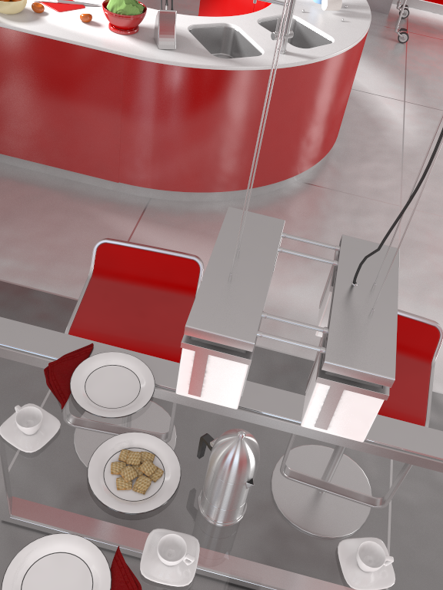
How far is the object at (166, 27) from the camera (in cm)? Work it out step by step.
Edge pixels: (165, 10), (165, 49)
True size ≈ 20.1 cm
Size in the image = 49 − 10 = 39 px
Focal length ≈ 680 px
Depth = focal length × true size / size in the image = 680 × 20.1 / 39 = 350.5 cm
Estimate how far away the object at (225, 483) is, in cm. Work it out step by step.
Edge pixels: (237, 429), (221, 526)
True size ≈ 21.3 cm
Size in the image = √((237 − 221)² + (526 − 429)²) = 98 px
Depth = focal length × true size / size in the image = 680 × 21.3 / 98 = 147.8 cm
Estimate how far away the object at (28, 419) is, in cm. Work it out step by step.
Edge pixels: (29, 403), (29, 435)
True size ≈ 7.5 cm
Size in the image = 435 − 403 = 32 px
Depth = focal length × true size / size in the image = 680 × 7.5 / 32 = 159.4 cm
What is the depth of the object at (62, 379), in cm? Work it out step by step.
Edge pixels: (92, 344), (60, 408)
True size ≈ 18.8 cm
Size in the image = √((92 − 60)² + (408 − 344)²) = 72 px
Depth = focal length × true size / size in the image = 680 × 18.8 / 72 = 177.6 cm
